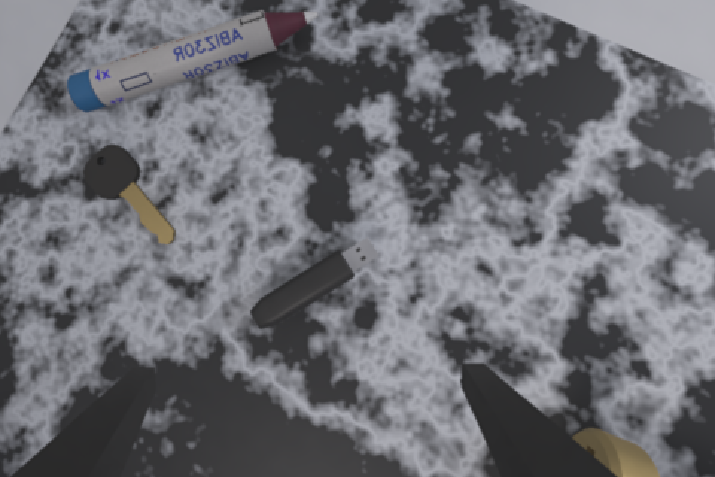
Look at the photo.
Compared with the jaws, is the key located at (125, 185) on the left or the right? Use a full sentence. From the hand's current position, the key located at (125, 185) is to the left.
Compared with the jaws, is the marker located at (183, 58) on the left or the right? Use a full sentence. From the hand's current position, the marker located at (183, 58) is to the left.
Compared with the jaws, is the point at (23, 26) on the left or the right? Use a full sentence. From the hand's current position, the point at (23, 26) is to the left.
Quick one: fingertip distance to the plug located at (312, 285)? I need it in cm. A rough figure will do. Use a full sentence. Measured at the fingertips, my distance to the plug located at (312, 285) is 8 centimetres.
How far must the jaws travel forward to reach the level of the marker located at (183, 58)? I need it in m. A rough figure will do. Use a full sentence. The axial distance from the jaws to the marker located at (183, 58) is 0.11 metres.
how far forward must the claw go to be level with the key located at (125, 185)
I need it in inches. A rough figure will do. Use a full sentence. Moving straight along its axis, the tool tip reaches the level of the key located at (125, 185) after 4 inches.
